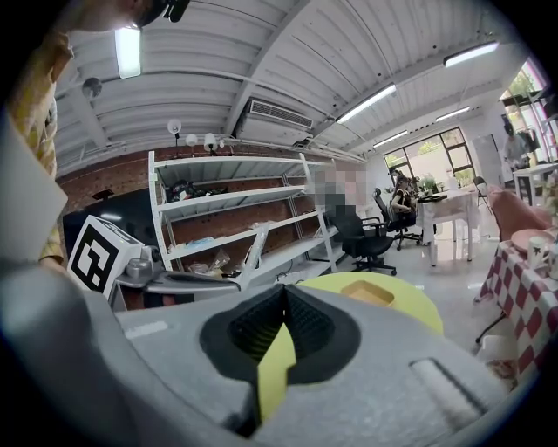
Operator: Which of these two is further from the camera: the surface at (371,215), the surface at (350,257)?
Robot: The surface at (371,215)
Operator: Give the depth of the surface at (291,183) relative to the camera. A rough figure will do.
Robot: Around 267 cm
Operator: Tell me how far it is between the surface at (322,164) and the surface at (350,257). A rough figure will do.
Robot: Around 190 cm
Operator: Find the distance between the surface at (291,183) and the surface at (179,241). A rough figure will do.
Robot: Around 221 cm
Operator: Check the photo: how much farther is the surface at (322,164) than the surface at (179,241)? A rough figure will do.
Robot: Around 92 cm
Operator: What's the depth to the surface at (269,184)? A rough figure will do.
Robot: Around 238 cm
